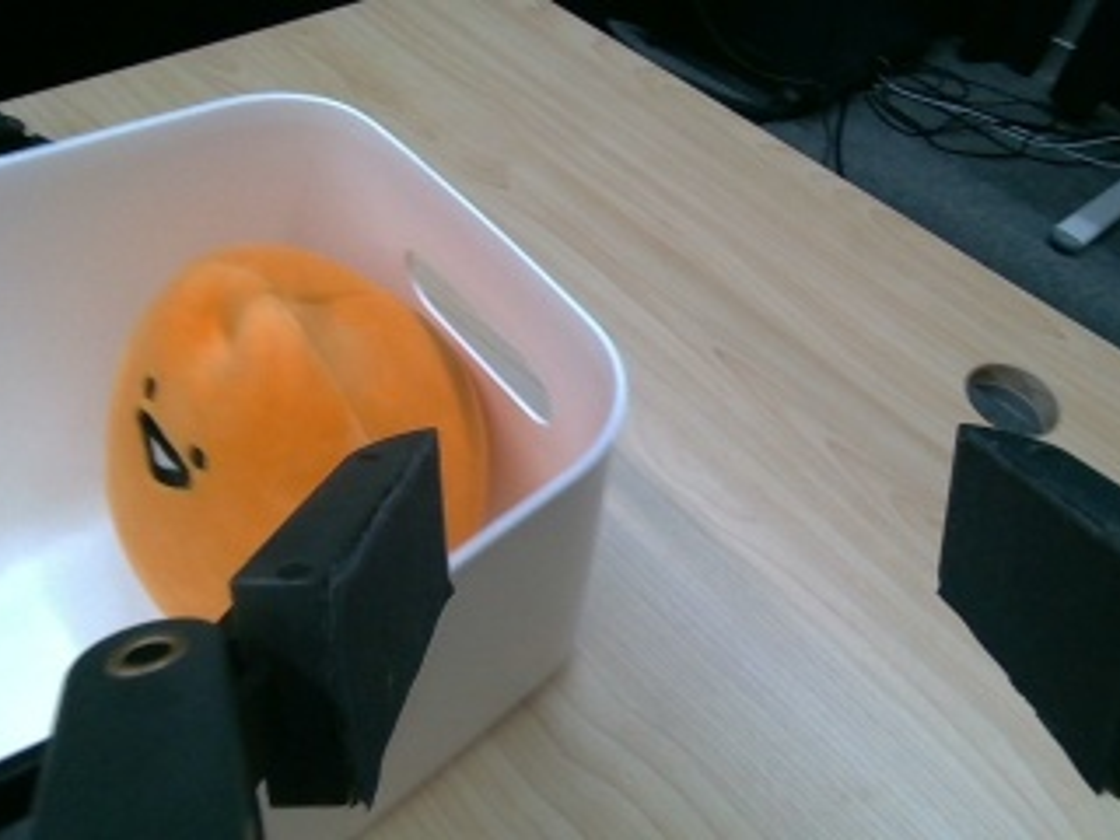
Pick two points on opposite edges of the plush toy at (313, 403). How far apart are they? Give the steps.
Actual span: about 9.9 cm
Endpoints: (108, 468), (449, 361)
Span in pixels = sqrt((449 - 108)^2 + (468 - 361)^2) = 357 px
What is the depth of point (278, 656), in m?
0.064
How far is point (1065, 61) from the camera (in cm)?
180.5
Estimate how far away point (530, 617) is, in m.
0.212
